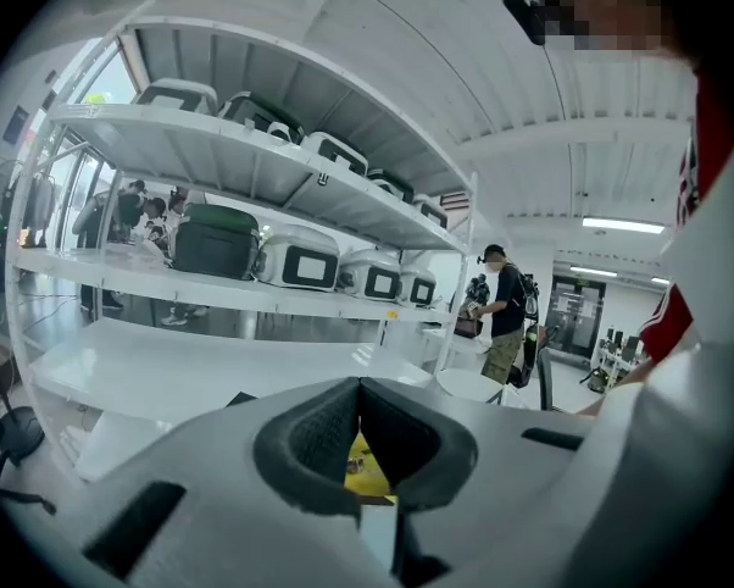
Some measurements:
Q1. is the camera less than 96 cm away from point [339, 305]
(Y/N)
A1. Y

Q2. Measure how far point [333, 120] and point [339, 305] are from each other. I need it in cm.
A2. 89.0 cm

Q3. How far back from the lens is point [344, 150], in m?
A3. 0.632 m

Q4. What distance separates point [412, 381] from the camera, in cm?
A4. 97.0 cm

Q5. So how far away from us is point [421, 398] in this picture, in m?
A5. 0.084 m

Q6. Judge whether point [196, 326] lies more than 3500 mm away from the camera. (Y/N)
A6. N

